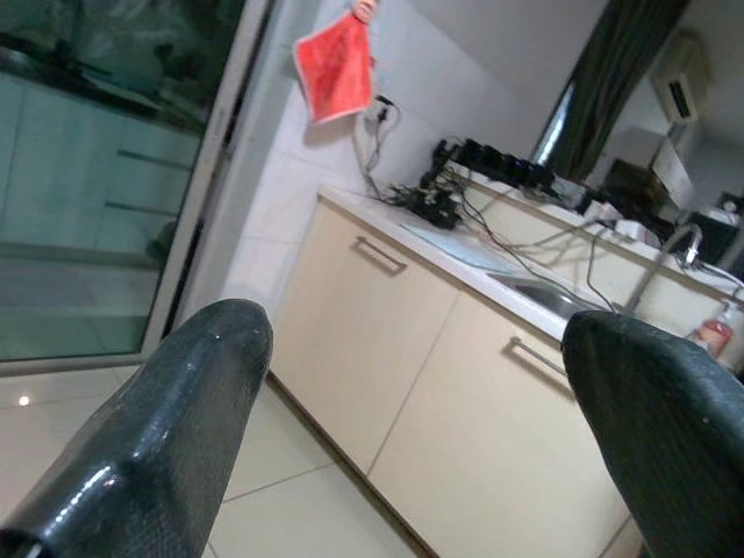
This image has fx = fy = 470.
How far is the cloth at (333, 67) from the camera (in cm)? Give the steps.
Real size ≈ 18.1 cm
Opposite edges: (300, 76), (370, 58)
Size in pixels = √((370 - 300)² + (76 - 58)²) = 72 px
Distance = focal length · real size / size in pixels = 470 · 18.1 / 72 = 118.2 cm
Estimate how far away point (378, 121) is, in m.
1.405
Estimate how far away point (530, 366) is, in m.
1.043
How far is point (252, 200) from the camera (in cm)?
128.1
